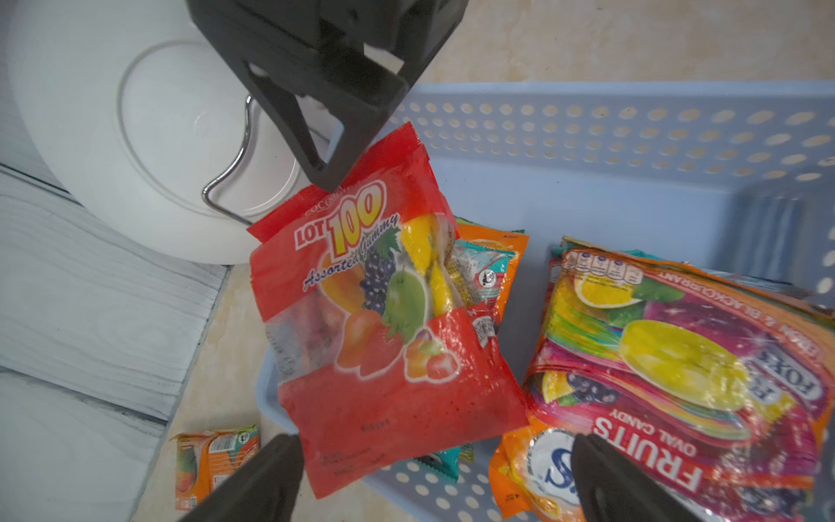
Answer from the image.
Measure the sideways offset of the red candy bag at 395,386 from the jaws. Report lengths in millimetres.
15 millimetres left
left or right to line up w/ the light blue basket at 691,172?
right
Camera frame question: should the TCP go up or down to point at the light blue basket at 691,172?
up
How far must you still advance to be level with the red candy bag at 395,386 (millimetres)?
38 millimetres
